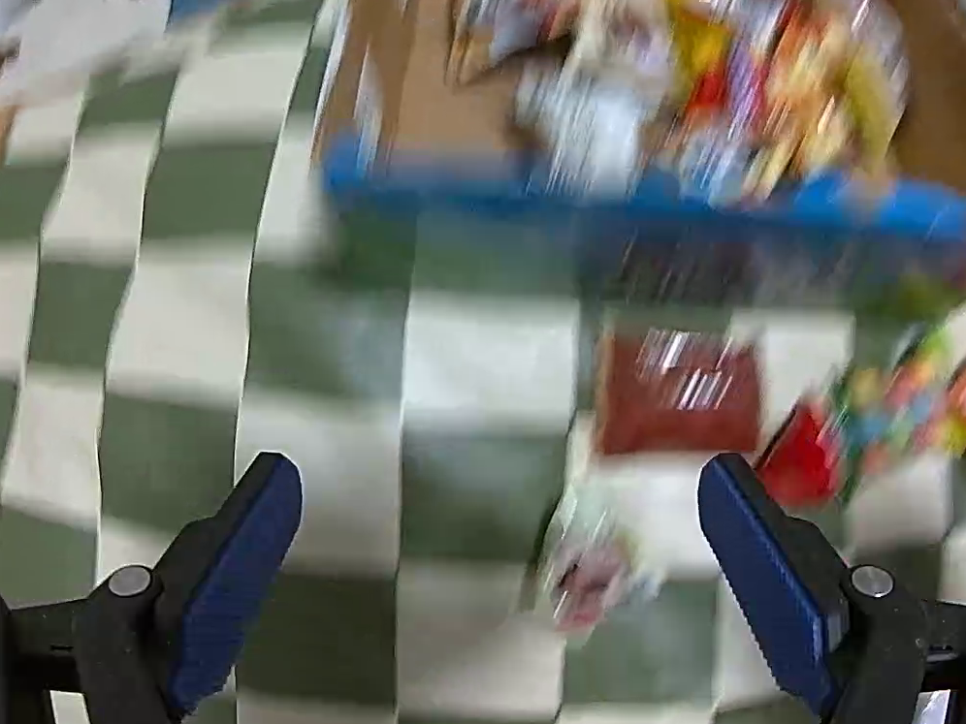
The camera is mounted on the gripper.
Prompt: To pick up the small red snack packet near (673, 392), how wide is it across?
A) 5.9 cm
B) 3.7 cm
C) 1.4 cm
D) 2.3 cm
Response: A

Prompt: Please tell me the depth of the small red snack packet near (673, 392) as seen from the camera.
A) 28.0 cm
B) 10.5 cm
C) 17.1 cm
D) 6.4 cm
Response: A

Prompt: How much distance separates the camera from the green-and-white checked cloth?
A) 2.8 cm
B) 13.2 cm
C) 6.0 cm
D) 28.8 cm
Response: D

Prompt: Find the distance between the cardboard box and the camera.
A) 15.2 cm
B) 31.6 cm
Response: B

